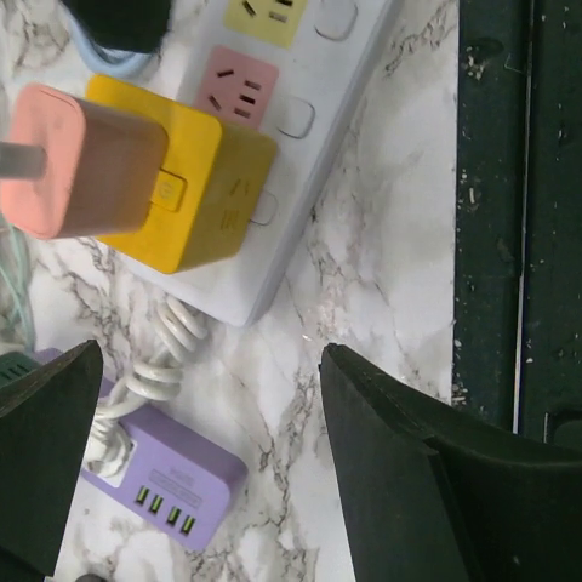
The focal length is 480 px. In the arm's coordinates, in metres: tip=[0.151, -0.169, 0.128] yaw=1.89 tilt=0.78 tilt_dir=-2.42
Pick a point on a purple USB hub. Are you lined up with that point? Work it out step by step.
Purple USB hub: pixel (183, 481)
Spot straight below the gripper: (300, 298)
Offset right in the image ≈ -0.059 m
Offset up in the image ≈ -0.104 m
Image right, in the arm's axes = (cos(yaw), sin(yaw)) = (cos(1.89), sin(1.89)) = (-0.314, 0.949)
Image up, in the arm's axes = (-sin(yaw), cos(yaw)) = (-0.949, -0.314)
Move = offset right × image right + offset up × image up = -0.059 × (-0.314, 0.949) + (-0.104) × (-0.949, -0.314) = (0.117, -0.023) m
Goal = tip + move = (0.151, -0.169) + (0.117, -0.023) = (0.268, -0.192) m
Distance to move = √(0.117² + (-0.023)²) = 0.119 m
Lined up (within 0.02 m)? 0.119 ≥ 0.02, so no
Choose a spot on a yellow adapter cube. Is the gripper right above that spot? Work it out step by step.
Yellow adapter cube: pixel (218, 160)
Spot straight below the gripper: (300, 298)
Offset right in the image ≈ -0.009 m
Offset up in the image ≈ 0.062 m
Image right, in the arm's axes = (cos(yaw), sin(yaw)) = (cos(1.89), sin(1.89)) = (-0.314, 0.949)
Image up, in the arm's axes = (-sin(yaw), cos(yaw)) = (-0.949, -0.314)
Move = offset right × image right + offset up × image up = -0.009 × (-0.314, 0.949) + 0.062 × (-0.949, -0.314) = (-0.056, -0.028) m
Goal = tip + move = (0.151, -0.169) + (-0.056, -0.028) = (0.095, -0.197) m
Distance to move = √((-0.056)² + (-0.028)²) = 0.063 m
Lined up (within 0.02 m)? 0.063 ≥ 0.02, so no
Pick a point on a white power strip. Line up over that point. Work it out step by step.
White power strip: pixel (325, 67)
Spot straight below the gripper: (300, 298)
Offset right in the image ≈ 0.018 m
Offset up in the image ≈ 0.105 m
Image right, in the arm's axes = (cos(yaw), sin(yaw)) = (cos(1.89), sin(1.89)) = (-0.314, 0.949)
Image up, in the arm's axes = (-sin(yaw), cos(yaw)) = (-0.949, -0.314)
Move = offset right × image right + offset up × image up = 0.018 × (-0.314, 0.949) + 0.105 × (-0.949, -0.314) = (-0.105, -0.016) m
Goal = tip + move = (0.151, -0.169) + (-0.105, -0.016) = (0.046, -0.185) m
Distance to move = √((-0.105)² + (-0.016)²) = 0.106 m
Lined up before the move (within 0.02 m)? 0.106 ≥ 0.02, so no
